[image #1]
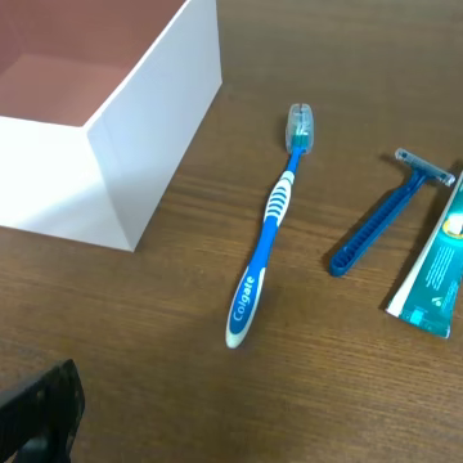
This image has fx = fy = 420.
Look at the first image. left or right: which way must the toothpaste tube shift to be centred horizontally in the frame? left
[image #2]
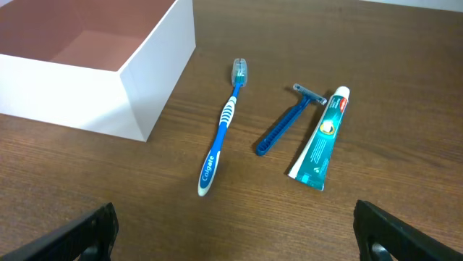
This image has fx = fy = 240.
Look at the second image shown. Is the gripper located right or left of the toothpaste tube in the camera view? left
